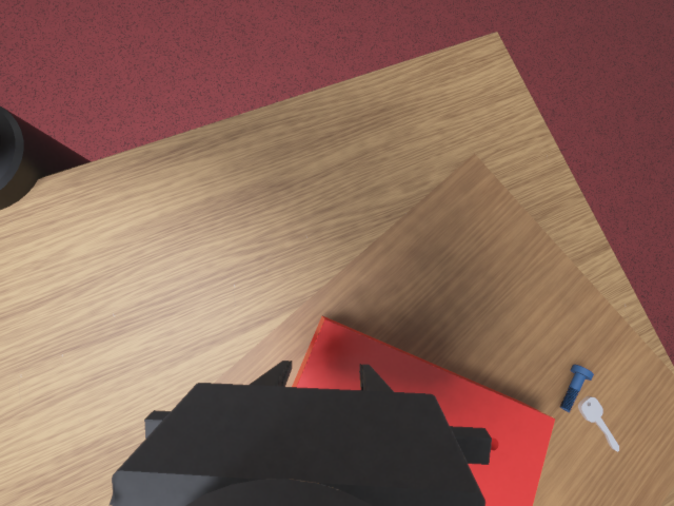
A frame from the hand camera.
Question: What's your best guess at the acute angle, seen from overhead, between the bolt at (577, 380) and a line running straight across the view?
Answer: 56°

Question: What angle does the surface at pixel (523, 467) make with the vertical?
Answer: 90°

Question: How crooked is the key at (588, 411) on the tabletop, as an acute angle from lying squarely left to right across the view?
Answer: 59°

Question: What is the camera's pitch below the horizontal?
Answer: 80°

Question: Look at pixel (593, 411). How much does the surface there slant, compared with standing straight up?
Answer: 89°

